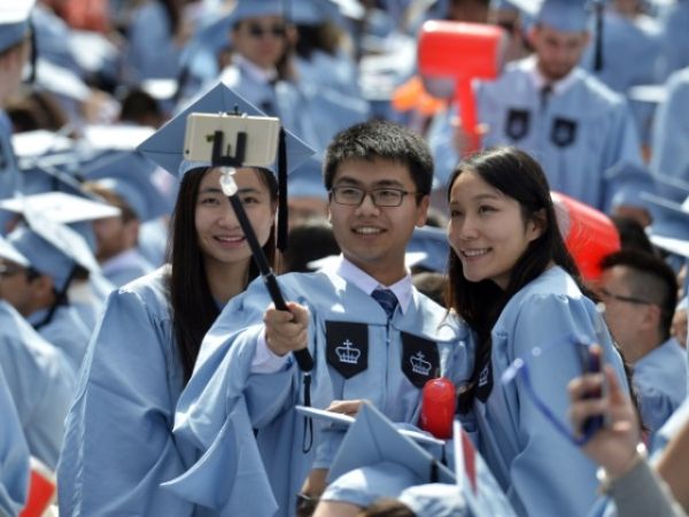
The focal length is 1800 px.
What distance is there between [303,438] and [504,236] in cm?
81

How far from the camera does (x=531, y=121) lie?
9.03 meters

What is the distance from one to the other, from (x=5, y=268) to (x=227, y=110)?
203 cm

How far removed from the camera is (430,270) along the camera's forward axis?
6.64 metres

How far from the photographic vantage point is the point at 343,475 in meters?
4.43

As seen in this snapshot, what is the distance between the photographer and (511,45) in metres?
10.6

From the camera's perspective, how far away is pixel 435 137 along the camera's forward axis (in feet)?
31.3

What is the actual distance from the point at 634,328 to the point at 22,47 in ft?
10.6

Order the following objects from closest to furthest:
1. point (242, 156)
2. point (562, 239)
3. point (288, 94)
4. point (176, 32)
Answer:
point (242, 156), point (562, 239), point (288, 94), point (176, 32)

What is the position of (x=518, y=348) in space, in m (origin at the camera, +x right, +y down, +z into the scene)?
(0.47, 0.24, 4.89)

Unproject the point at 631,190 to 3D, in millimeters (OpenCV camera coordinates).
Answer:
(1357, -324, 8547)

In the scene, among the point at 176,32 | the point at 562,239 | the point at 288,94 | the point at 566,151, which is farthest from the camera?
the point at 176,32

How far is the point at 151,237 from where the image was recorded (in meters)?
10.4

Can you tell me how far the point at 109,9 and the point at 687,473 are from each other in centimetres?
1522

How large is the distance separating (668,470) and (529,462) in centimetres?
89

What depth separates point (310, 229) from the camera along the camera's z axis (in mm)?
7105

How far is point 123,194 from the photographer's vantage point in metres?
9.52

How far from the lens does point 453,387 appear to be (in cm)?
486

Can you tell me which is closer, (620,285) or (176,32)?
(620,285)

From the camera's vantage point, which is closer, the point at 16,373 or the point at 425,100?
the point at 16,373

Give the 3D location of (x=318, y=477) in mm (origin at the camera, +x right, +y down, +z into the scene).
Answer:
(-67, 565, 4660)

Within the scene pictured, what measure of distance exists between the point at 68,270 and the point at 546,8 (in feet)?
9.59
